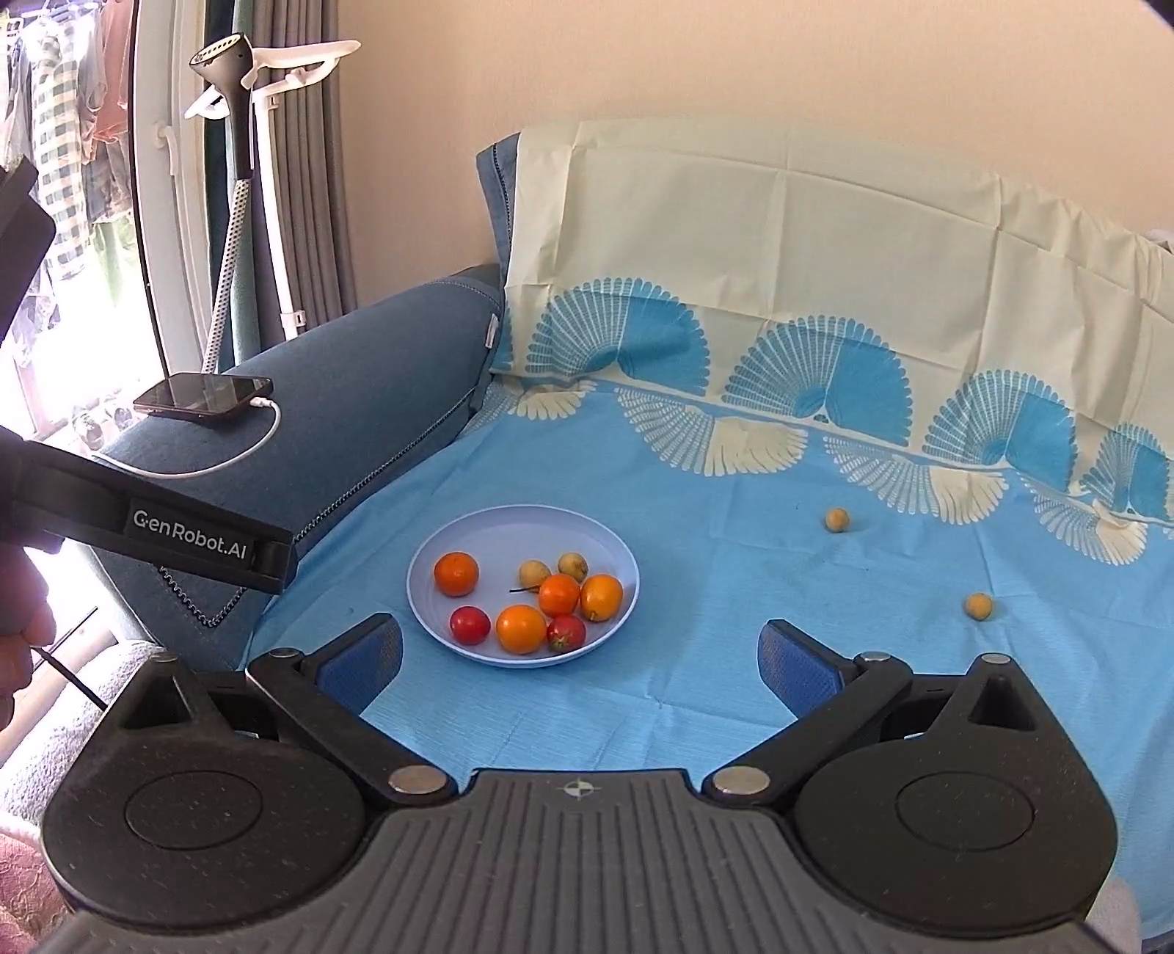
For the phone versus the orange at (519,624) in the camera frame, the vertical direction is up.
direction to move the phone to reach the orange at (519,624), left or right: right
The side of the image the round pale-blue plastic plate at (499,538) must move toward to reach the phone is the left.
